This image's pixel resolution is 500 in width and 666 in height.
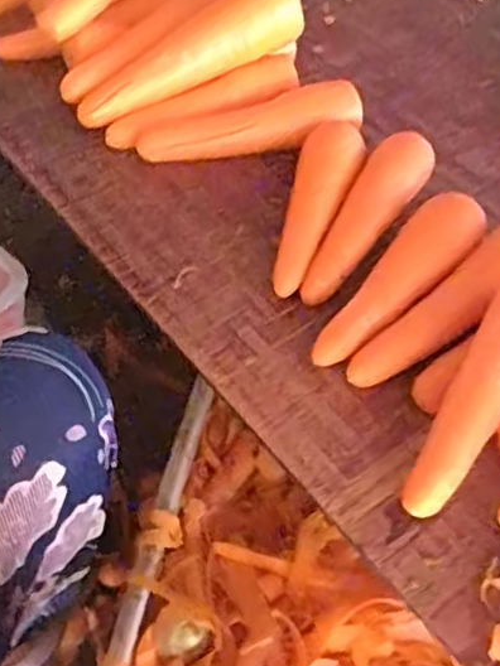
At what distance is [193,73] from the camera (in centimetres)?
67.8

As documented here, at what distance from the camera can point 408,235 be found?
2.000ft

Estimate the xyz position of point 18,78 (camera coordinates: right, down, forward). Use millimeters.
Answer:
(-319, -343, 1024)

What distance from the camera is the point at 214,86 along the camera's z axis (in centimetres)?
68.4

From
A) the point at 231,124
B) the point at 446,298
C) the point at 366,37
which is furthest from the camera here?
the point at 366,37

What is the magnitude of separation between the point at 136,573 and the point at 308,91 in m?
0.434

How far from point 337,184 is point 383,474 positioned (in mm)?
246

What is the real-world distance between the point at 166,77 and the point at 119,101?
46mm

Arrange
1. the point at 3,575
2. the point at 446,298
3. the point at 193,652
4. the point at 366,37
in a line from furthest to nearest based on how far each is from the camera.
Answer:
the point at 366,37
the point at 446,298
the point at 193,652
the point at 3,575

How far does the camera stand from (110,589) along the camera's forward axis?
1.673 feet

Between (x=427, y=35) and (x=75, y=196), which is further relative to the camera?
(x=427, y=35)

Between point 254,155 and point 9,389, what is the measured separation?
0.365 metres

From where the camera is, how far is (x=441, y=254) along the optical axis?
23.46 inches

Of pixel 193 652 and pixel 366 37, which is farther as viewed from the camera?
pixel 366 37

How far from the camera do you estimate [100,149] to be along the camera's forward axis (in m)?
0.669

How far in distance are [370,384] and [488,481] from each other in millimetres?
102

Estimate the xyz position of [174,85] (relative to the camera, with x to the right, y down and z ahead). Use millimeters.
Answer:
(-69, -214, 673)

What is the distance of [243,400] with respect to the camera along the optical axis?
531mm

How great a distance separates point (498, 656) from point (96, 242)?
40.1 centimetres

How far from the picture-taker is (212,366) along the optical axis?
53.9 centimetres

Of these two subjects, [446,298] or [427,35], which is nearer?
[446,298]

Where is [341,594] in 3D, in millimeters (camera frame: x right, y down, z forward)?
(64, 189, 527)

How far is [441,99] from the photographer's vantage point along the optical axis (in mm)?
799
